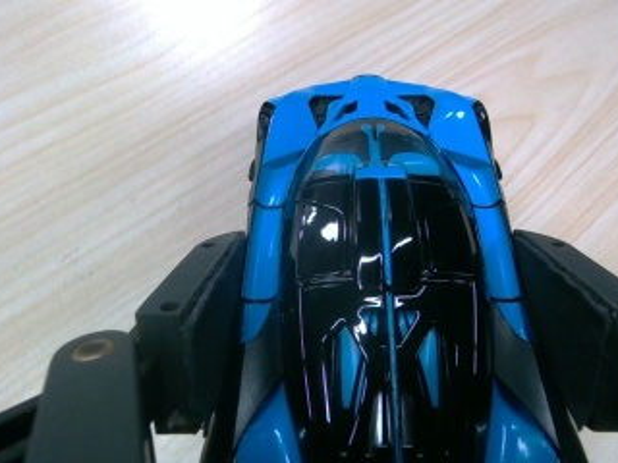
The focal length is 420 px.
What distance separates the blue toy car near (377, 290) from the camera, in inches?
Roughly 2.9 inches.
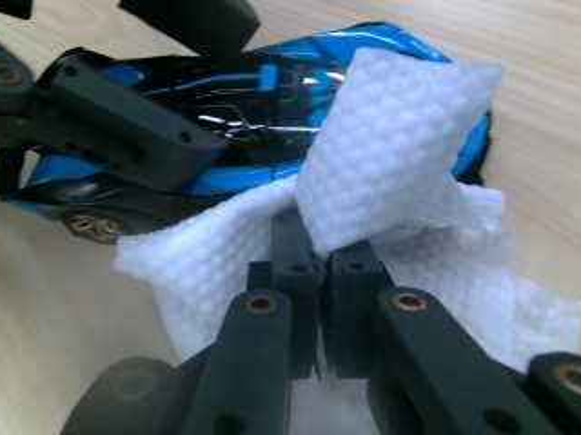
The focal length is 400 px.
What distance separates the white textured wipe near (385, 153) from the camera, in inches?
Roughly 2.6 inches.
